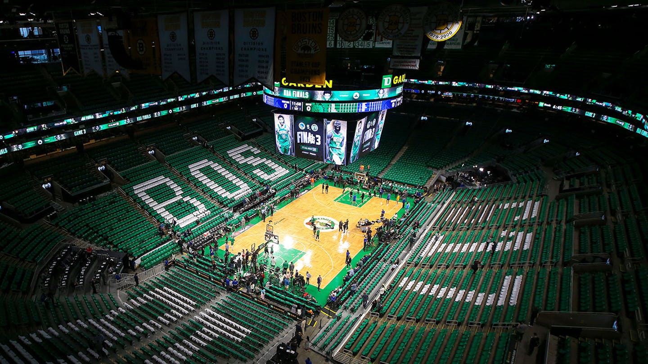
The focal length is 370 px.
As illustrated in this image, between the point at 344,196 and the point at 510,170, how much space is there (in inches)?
514

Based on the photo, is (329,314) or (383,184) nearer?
(329,314)

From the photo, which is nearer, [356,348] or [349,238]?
[356,348]

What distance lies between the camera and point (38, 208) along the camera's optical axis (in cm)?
2092

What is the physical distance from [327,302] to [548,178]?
17934 mm

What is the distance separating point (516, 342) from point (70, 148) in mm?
28648

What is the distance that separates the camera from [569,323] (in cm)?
1112

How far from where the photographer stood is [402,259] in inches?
809

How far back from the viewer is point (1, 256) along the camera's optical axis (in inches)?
699

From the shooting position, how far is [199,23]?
43.2 ft

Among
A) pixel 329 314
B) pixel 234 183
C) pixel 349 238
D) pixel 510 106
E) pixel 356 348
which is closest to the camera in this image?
pixel 356 348

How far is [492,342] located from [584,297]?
3499mm

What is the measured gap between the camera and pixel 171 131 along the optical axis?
31594 mm

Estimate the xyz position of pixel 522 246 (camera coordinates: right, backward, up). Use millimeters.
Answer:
(9482, -17469, -3060)

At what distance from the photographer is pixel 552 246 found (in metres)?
16.3

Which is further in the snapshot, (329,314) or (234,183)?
(234,183)

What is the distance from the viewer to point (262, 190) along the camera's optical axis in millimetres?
29109

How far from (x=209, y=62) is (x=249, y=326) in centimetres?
1085

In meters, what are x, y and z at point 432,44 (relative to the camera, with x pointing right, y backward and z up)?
(8.29, -27.92, 10.52)

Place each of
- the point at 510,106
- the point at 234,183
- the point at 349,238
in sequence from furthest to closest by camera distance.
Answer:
the point at 510,106 → the point at 234,183 → the point at 349,238

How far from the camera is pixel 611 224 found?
16.3m

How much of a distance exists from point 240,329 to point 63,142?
1993 cm

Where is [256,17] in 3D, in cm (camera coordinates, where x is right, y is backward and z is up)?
(-223, -1206, 544)
